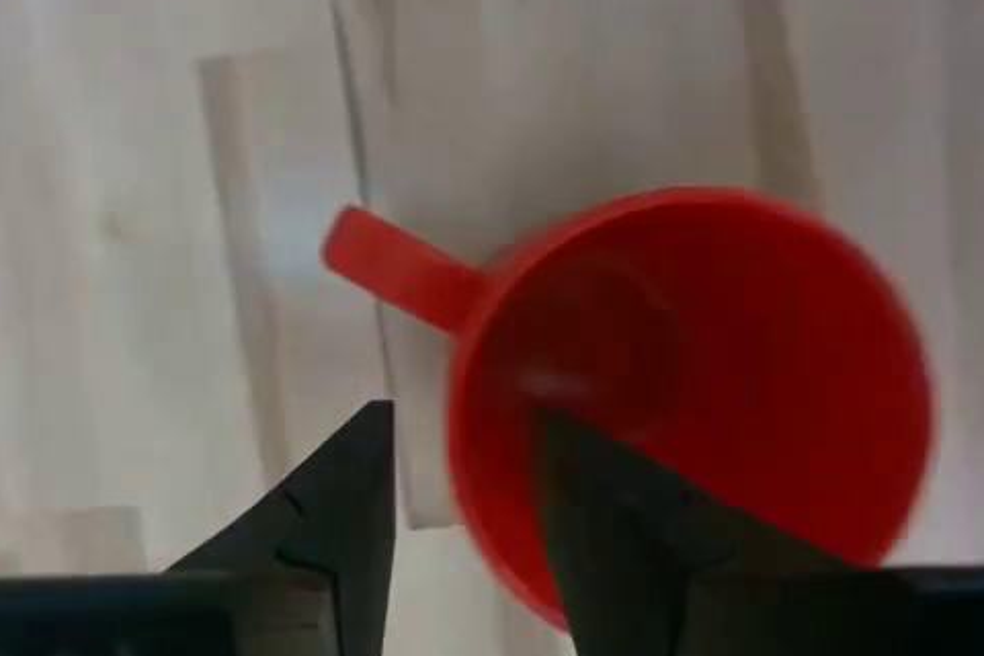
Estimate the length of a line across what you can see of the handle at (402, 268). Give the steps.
Actual size: about 1.3 cm
Opposite edges: (386, 300), (418, 240)
Size in the image = sqrt((418 - 386)^2 + (300 - 240)^2) = 68 px
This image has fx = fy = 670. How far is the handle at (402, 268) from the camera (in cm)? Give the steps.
Depth = focal length * actual size / size in the image = 670 * 1.3 / 68 = 12.8 cm
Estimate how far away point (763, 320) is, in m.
0.148
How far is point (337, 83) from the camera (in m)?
0.202
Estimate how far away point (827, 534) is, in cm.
12.7
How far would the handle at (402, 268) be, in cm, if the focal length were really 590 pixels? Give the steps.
Depth = focal length * actual size / size in the image = 590 * 1.3 / 68 = 11.3 cm
